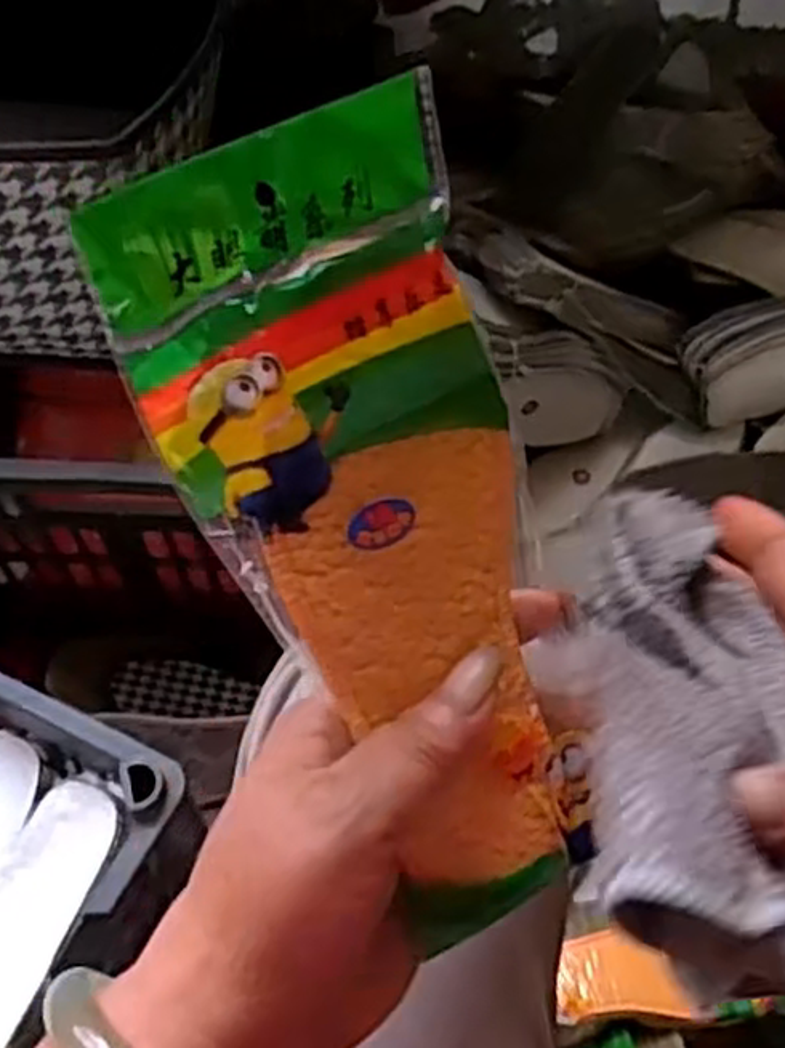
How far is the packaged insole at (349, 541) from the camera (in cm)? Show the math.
Endpoints: (239, 137), (516, 910)
Physical span: about 20.8 cm
Apparent span = sqrt((516 - 239)^2 + (910 - 137)^2) = 821 px
Focal length: about 1100 px
Distance from the camera = focal length * physical span / apparent span = 1100 * 20.8 / 821 = 27.9 cm
